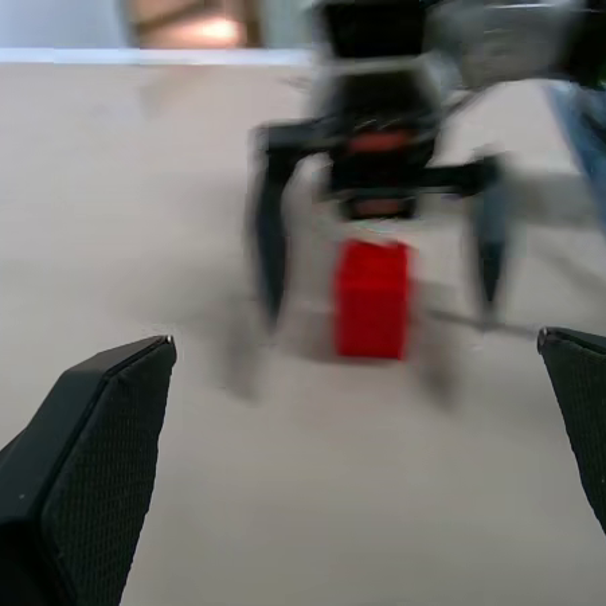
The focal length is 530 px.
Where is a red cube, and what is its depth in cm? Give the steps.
Pixel: (371, 298)
Edges: (372, 242), (372, 358)
Size in the image = 358 - 242 = 116 px
Real size ≈ 4.7 cm
Depth = focal length × real size / size in the image = 530 × 4.7 / 116 = 21.5 cm
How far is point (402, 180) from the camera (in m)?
0.23
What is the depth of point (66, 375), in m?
0.07
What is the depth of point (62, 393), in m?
0.07
